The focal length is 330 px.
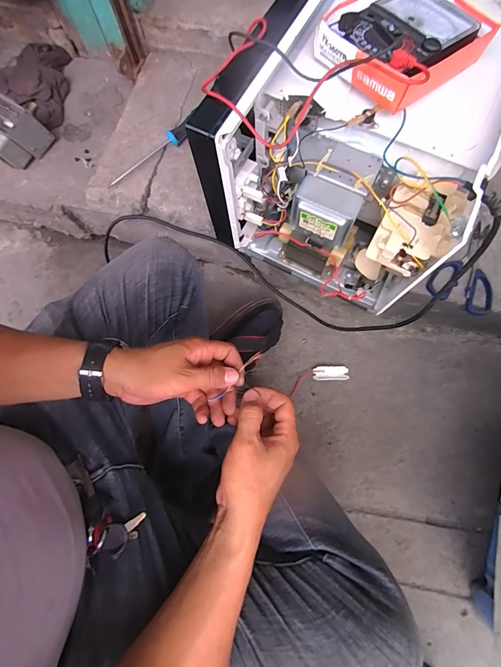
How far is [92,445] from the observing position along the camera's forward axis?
1.374 feet

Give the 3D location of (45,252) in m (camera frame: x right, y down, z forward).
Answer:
(-0.475, -0.196, 0.781)

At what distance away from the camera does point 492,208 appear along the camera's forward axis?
0.301m

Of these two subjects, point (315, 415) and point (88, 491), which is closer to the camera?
point (88, 491)

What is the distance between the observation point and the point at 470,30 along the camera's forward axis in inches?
12.33

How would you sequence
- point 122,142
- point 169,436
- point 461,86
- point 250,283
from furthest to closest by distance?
1. point 250,283
2. point 122,142
3. point 169,436
4. point 461,86

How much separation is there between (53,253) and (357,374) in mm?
742

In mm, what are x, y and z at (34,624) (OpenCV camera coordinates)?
(-173, 230, 305)

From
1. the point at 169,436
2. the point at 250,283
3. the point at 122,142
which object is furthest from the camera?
the point at 250,283

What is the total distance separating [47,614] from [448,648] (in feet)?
2.219

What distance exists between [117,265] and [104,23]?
477 mm

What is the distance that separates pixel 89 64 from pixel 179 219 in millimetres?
513

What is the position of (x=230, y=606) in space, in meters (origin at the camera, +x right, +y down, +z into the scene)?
(-0.016, 0.232, 0.320)

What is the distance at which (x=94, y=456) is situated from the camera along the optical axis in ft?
1.363

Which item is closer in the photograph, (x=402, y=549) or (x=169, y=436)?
(x=169, y=436)

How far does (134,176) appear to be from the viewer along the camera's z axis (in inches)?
23.59

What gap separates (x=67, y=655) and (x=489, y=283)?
707 millimetres

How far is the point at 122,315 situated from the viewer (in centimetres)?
49.1

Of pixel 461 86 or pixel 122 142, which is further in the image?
pixel 122 142

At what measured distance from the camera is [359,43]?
306mm

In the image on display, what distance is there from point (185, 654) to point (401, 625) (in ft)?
0.657

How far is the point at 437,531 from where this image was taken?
663 mm

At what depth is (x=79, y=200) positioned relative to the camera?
0.636 m
